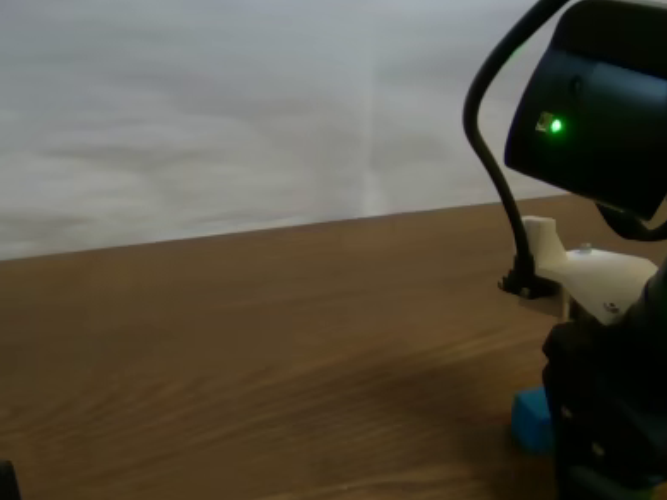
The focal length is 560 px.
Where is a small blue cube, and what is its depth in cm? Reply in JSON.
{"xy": [534, 432], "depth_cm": 33.5}
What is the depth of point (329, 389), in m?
0.399
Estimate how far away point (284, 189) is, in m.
0.641
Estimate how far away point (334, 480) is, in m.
0.328
